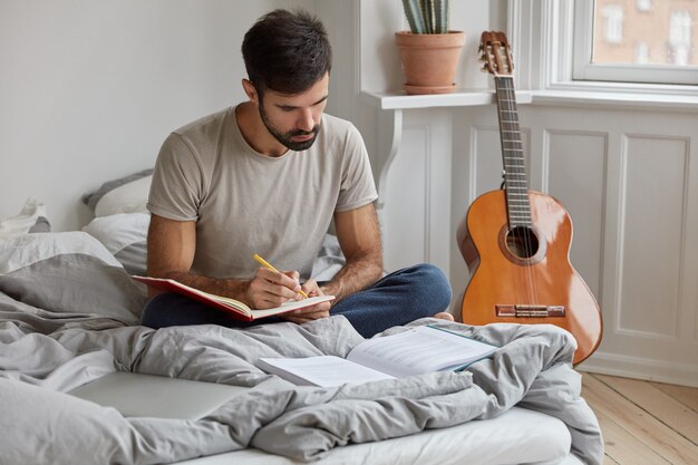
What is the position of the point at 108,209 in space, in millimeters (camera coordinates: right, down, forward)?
(-693, -68, 3162)

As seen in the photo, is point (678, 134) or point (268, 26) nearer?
point (268, 26)

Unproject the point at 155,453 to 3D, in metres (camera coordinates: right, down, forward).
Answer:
(-0.31, 0.35, 1.75)

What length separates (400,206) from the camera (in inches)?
134

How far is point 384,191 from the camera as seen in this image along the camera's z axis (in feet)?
10.8

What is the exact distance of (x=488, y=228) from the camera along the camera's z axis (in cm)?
298

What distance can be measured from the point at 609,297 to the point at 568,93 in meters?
0.63

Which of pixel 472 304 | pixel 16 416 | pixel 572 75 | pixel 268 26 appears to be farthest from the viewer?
pixel 572 75

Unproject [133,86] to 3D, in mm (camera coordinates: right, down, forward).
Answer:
(-664, -450, 3375)

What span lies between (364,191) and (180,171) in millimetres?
474

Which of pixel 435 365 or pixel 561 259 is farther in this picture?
pixel 561 259

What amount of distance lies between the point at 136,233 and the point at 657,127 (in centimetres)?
152

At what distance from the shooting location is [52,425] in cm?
176

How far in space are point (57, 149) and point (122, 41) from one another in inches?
15.3

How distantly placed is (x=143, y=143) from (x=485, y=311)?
125 centimetres

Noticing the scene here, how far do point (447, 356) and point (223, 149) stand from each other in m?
0.79

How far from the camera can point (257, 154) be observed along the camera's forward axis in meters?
2.56

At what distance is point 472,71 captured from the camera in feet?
11.0

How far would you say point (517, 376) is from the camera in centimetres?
205

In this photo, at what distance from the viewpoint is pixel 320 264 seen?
2986mm

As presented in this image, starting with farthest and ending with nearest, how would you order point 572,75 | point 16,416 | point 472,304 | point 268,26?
point 572,75 → point 472,304 → point 268,26 → point 16,416

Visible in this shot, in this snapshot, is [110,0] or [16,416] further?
[110,0]

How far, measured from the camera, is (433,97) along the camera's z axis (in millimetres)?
3174
